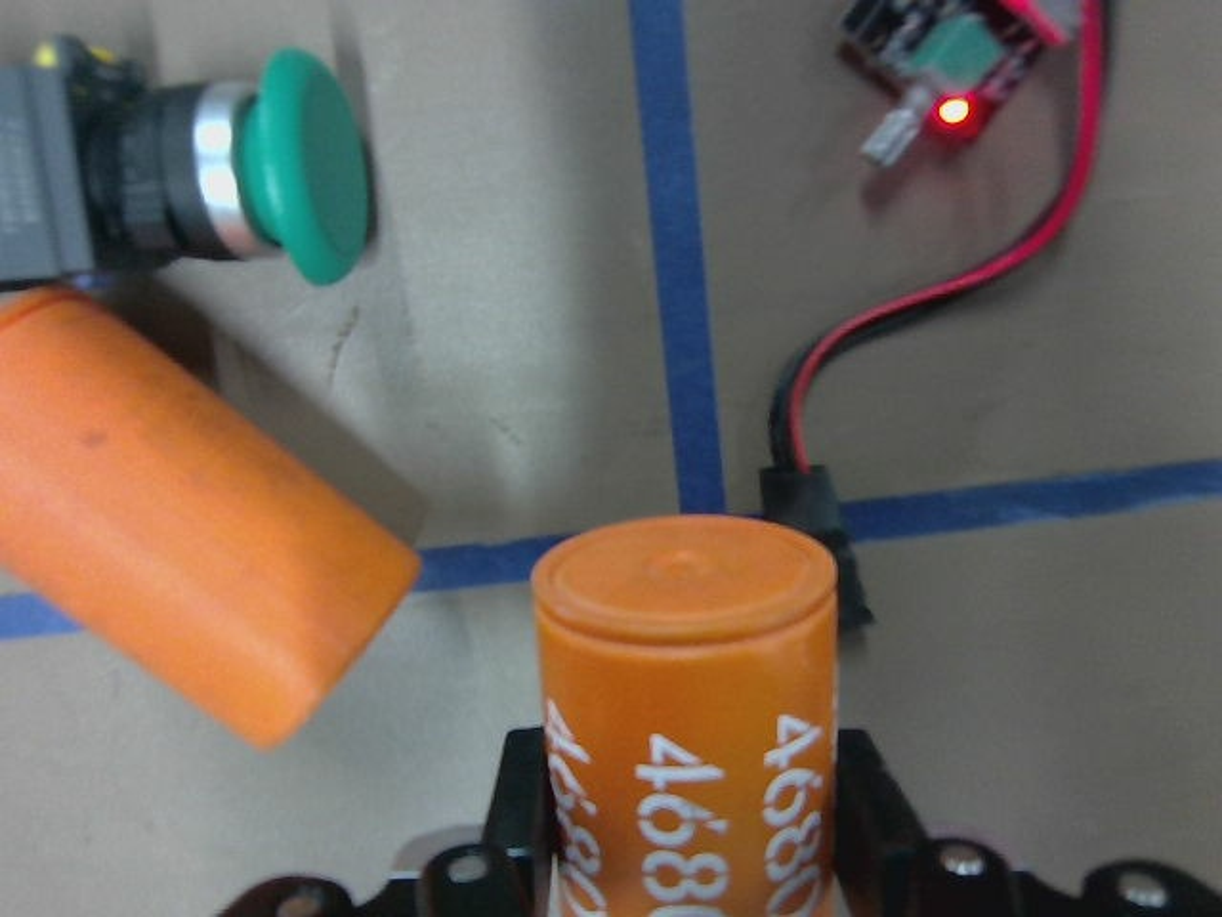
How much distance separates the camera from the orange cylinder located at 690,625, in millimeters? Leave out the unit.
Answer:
111
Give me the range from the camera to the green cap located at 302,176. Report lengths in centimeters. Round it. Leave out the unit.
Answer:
15
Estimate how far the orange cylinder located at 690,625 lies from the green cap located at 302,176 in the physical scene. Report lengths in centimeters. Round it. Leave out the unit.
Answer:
10
